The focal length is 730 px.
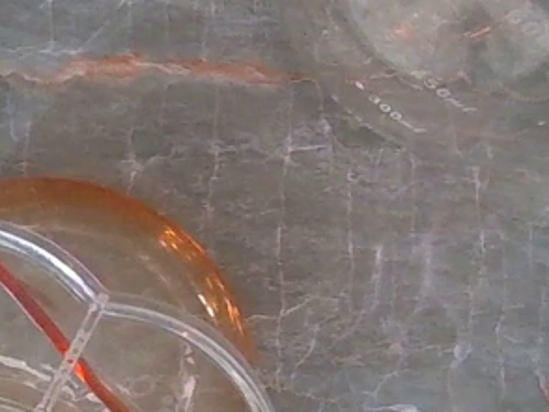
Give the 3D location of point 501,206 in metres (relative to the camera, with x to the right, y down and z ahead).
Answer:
(0.060, 0.000, 0.197)

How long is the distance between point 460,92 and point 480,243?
0.04 meters

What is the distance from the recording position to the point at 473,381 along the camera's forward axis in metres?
0.20

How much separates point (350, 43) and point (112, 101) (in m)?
0.06

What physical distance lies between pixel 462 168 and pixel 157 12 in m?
0.09

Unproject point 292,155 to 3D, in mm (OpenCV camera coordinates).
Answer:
(4, -13, 190)

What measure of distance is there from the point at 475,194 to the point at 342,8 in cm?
5.9

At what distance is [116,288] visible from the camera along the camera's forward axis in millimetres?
188

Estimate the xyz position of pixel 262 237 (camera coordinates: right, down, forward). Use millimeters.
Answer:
(-3, 8, 192)

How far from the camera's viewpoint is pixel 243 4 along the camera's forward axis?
0.602ft

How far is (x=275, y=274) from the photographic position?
7.60 inches

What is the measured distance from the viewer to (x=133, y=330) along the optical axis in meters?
0.19

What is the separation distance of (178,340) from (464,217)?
8.2 centimetres

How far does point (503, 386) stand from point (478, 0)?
10.3cm

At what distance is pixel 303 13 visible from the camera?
0.608ft

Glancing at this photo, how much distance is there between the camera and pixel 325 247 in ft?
0.64

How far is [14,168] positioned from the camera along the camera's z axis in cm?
18.3

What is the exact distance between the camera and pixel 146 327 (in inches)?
7.37
